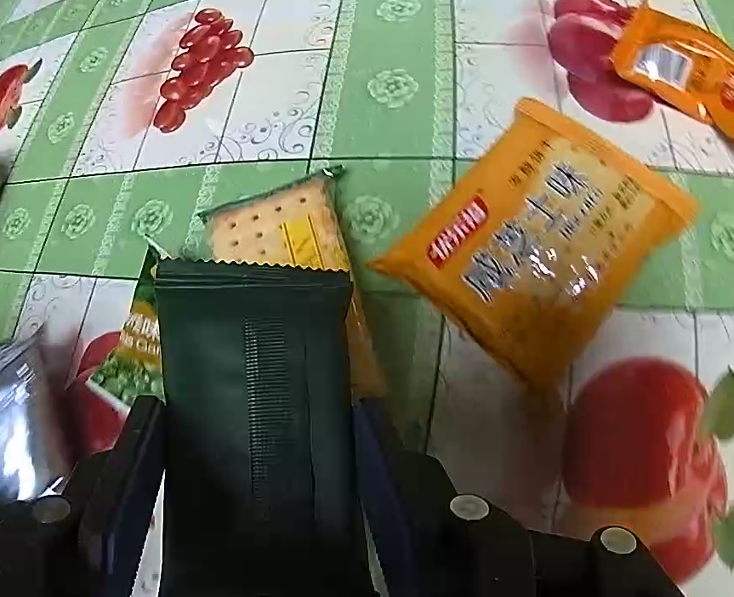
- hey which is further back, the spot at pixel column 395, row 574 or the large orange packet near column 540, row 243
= large orange packet near column 540, row 243
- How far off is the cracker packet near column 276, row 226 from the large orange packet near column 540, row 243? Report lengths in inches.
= 4
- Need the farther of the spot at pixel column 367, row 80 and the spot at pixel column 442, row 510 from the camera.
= spot at pixel column 367, row 80
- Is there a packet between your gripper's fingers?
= Yes, a dark packet is between my gripper's fingers.
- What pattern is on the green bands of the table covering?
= The green bands are decorated with pale rose-like flowers.
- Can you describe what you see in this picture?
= My gripper is at a dark packet, with orange, silver and other snack packets lying around it on a tablecloth printed with fruit and flowers.
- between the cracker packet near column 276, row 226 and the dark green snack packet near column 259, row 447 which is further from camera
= cracker packet
